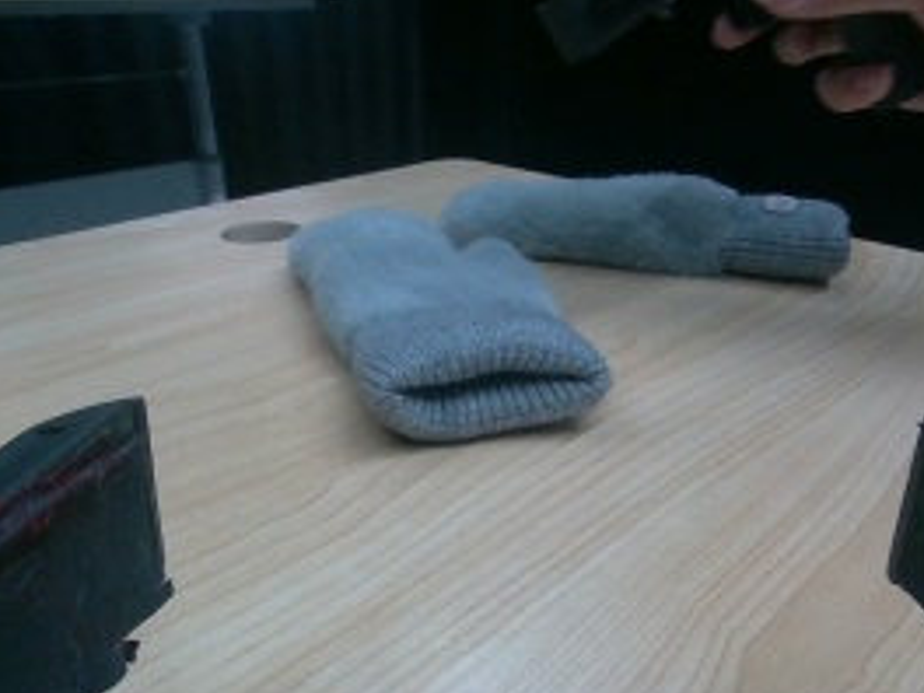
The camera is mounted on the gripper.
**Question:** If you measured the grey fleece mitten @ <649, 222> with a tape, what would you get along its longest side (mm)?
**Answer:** 209 millimetres.

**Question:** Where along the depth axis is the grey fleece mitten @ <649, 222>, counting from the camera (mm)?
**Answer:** 399 millimetres.

